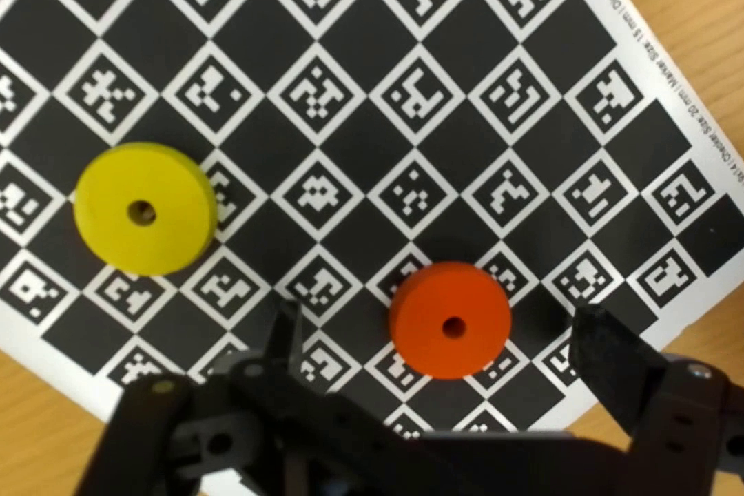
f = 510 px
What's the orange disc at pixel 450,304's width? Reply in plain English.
I'd say 3.7 centimeters.

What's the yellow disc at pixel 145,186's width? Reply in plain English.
It's about 3.7 centimeters across.

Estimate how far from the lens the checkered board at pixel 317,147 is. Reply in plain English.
Its depth is about 14.3 centimeters.

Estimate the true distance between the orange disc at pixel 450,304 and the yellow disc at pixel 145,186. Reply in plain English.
~9.1 centimeters

